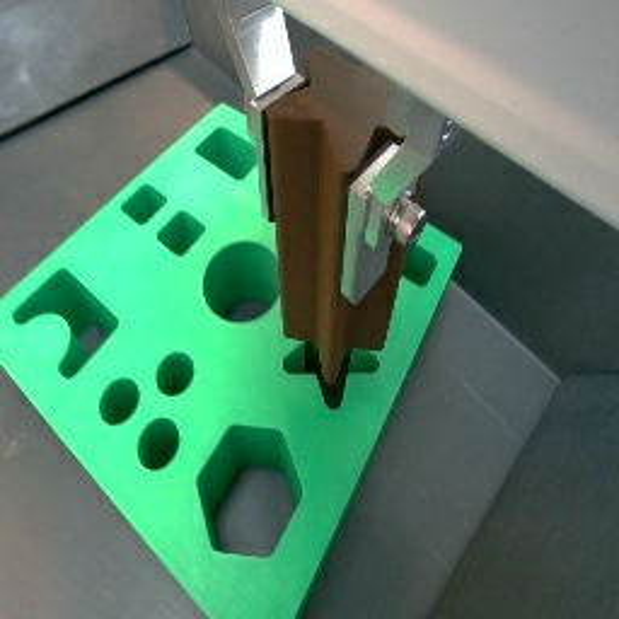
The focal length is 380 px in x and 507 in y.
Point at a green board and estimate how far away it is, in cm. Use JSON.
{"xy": [136, 339], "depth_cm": 22.7}
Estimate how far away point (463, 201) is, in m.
0.292
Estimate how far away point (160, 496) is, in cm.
18.7
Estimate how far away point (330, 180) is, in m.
0.123
